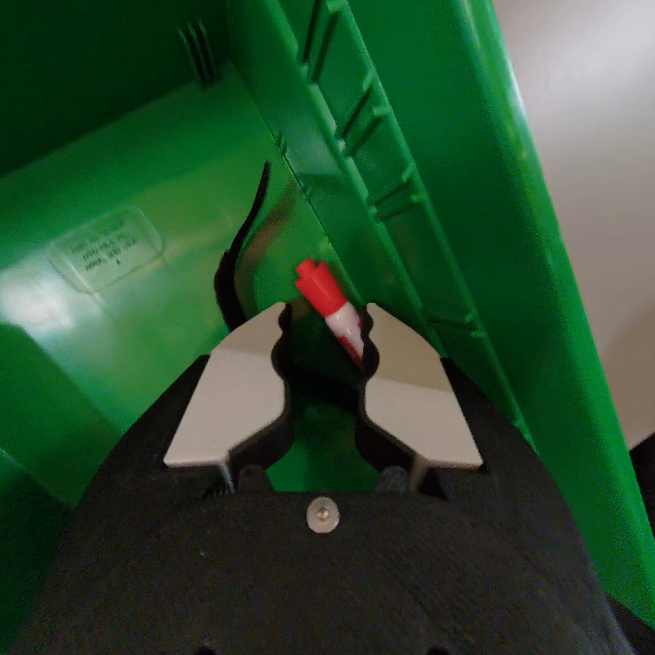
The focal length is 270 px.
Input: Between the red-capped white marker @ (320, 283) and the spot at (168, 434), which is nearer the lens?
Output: the spot at (168, 434)
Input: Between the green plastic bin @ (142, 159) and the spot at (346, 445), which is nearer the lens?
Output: the green plastic bin @ (142, 159)
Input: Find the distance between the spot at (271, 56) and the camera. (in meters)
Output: approx. 0.095m
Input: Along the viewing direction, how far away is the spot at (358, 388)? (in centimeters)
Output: approx. 16.5cm
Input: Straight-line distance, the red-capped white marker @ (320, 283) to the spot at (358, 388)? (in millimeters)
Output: approx. 70mm
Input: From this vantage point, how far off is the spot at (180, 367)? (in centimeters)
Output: approx. 14.0cm
